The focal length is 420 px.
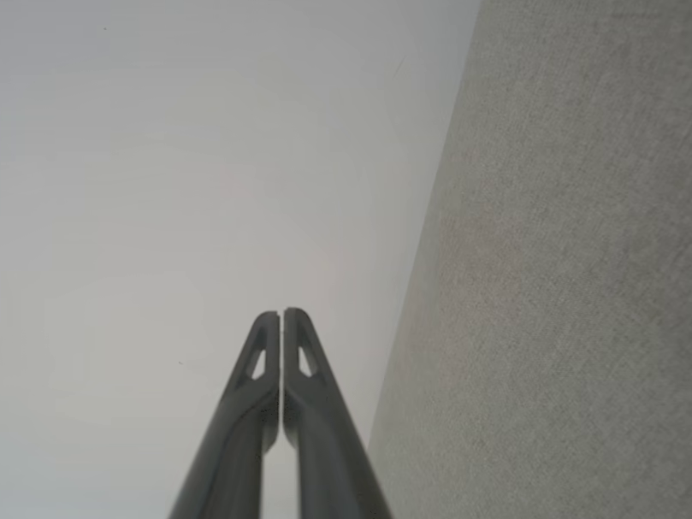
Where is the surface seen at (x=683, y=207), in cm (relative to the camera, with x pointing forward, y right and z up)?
(16.2, 11.6, 1.8)

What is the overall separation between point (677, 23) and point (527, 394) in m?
0.18

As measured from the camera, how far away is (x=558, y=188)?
0.23 metres

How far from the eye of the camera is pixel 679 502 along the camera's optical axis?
0.16 metres

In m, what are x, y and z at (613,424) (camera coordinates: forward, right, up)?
(0.193, 0.110, -0.069)

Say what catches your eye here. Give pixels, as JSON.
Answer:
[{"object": "pale wall", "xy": [69, 157]}]

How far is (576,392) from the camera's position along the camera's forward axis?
21.4 centimetres

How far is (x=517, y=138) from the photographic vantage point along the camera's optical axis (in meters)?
0.27

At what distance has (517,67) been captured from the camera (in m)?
0.27

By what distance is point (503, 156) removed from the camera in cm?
28.4

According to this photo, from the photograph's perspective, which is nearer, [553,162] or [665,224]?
[665,224]

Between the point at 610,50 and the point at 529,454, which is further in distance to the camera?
the point at 529,454

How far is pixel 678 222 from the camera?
16.5cm

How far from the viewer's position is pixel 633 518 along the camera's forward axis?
0.599 feet

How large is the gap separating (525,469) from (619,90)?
0.649ft

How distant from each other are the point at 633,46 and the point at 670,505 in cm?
17.5

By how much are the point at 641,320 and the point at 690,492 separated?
0.06m

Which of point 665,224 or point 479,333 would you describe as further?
point 479,333
